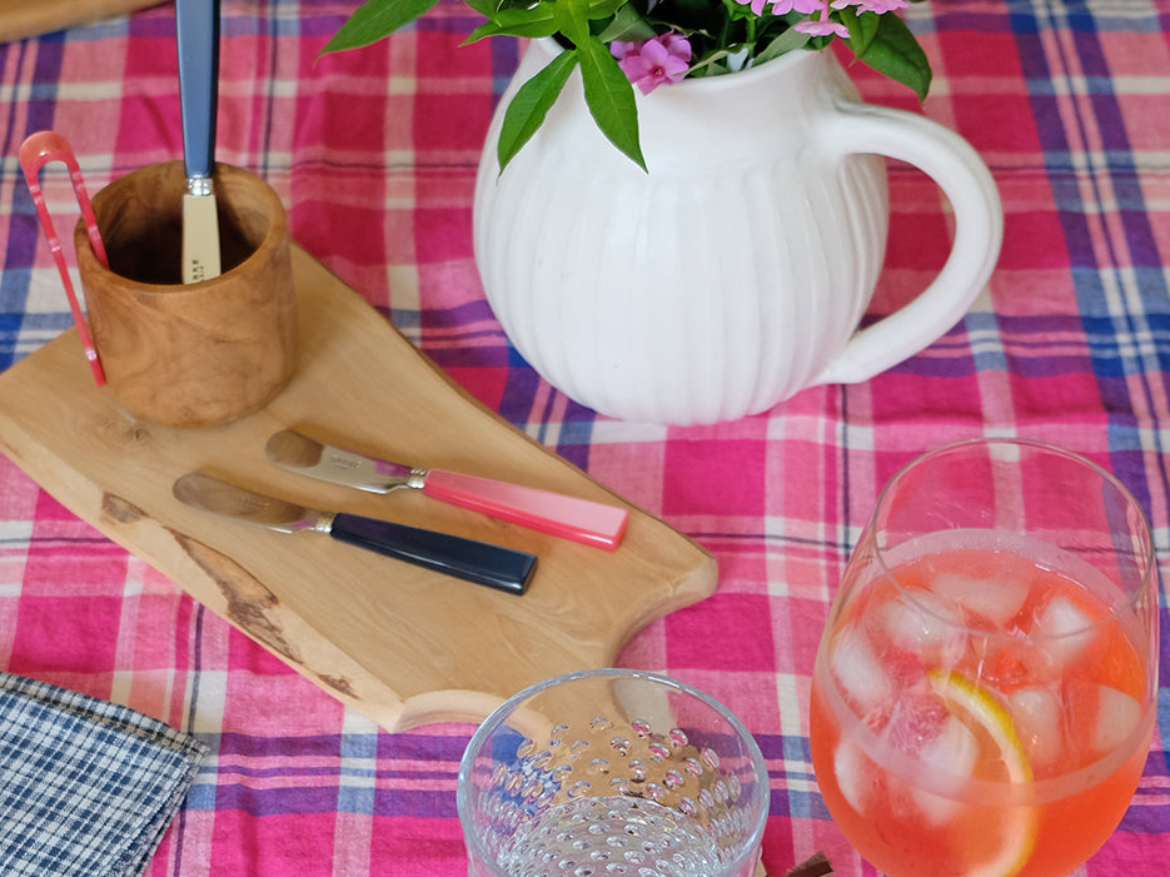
Operator: Depth of the cheese knife with pink handle near (456, 491) from the viewer?
Robot: 90.4 cm.
Operator: Between the ice cube near (985, 596) and the olive wood cup near (199, 318), which is nearer the lens?
Robot: The ice cube.
Operator: How much distance separates the camera from the pink tongs near (31, 169)?
Robot: 89.2 cm.
Operator: If I'm looking through this camera, how far away is the white ceramic pitcher near (718, 239)?
Robot: 87.5 cm.
Operator: Tell me the distance between the camera and the surface at (150, 468).
Robot: 93.1 cm.
Operator: I'd like the distance from the camera to the small spreader knife near (366, 534).
Robot: 89.0 cm.
Operator: How far away does the surface at (756, 314) sit from the point where this was shot?
Robot: 89.0 cm.
